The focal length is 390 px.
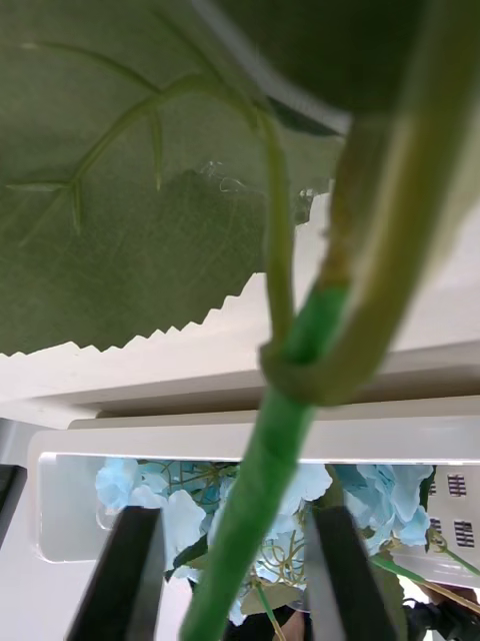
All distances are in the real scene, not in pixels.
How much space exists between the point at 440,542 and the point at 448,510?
0.095 feet

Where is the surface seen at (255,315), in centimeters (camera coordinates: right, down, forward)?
(0.7, -0.2, 14.6)

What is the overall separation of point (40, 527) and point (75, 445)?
0.083 m

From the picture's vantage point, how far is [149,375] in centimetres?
23.2

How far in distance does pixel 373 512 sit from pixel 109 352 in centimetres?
21.8

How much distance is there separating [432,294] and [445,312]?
0.015 metres

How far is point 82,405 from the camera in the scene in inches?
13.44

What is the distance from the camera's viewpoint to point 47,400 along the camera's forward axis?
33.5 cm

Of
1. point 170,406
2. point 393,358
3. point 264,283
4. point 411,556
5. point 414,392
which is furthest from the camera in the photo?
point 411,556

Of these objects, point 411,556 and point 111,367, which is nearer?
point 111,367

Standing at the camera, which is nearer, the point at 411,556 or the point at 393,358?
the point at 393,358

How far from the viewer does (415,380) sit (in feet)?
0.637

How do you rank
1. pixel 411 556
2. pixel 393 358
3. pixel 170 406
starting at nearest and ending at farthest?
pixel 393 358 < pixel 170 406 < pixel 411 556

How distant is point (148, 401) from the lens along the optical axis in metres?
0.296

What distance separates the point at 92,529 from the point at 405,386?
294 mm

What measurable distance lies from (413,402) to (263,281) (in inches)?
3.67

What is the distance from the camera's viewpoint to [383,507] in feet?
0.911

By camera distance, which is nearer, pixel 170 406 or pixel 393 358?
pixel 393 358

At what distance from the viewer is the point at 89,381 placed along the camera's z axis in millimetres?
259

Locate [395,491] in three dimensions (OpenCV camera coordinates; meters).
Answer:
(0.111, 0.120, 0.275)

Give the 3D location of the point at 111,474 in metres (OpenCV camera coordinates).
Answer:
(-0.102, 0.124, 0.315)

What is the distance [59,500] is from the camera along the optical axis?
12.51 inches

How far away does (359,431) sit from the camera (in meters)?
0.173
